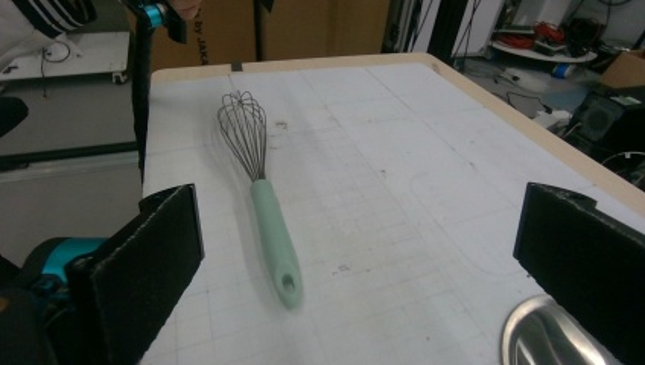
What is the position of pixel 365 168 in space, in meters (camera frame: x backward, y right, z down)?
(-0.391, 0.051, -0.016)

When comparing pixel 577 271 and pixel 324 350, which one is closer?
pixel 577 271

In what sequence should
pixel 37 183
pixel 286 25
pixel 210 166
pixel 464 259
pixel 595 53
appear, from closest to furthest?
pixel 464 259
pixel 210 166
pixel 37 183
pixel 286 25
pixel 595 53

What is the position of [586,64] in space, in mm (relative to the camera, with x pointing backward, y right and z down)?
(-2534, 2039, -907)

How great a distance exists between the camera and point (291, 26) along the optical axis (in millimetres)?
1813

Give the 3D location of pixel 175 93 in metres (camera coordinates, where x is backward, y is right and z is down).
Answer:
(-0.501, -0.223, -0.134)

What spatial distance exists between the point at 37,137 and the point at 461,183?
1.717 metres

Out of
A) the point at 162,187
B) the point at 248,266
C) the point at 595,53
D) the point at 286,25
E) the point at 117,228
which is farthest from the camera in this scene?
the point at 595,53

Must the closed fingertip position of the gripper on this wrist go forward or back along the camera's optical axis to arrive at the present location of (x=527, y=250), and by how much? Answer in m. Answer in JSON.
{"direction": "back", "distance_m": 0.023}

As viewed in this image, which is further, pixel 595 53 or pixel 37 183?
pixel 595 53

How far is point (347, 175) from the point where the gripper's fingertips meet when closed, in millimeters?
268

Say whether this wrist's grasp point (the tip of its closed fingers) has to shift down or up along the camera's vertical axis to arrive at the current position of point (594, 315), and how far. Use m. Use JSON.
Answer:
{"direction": "down", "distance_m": 0.021}

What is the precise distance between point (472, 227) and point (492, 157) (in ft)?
0.473

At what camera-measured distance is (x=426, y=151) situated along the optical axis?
0.428 m

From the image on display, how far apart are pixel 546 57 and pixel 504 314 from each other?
9.111ft

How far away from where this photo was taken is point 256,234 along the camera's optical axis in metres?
0.304

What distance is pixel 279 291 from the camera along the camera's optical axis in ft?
0.817

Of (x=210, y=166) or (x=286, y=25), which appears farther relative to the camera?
(x=286, y=25)

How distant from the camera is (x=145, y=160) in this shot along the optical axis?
14.77 inches

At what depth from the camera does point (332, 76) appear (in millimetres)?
585

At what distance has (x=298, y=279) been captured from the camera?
25.6cm

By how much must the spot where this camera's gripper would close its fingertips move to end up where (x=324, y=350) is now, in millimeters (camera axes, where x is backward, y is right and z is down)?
(-118, -7, 111)

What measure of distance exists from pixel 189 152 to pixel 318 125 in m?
0.172

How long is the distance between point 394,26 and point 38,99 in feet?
6.706

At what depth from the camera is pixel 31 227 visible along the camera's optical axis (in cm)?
105.3

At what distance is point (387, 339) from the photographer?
23.8 cm

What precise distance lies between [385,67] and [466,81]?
0.162 metres
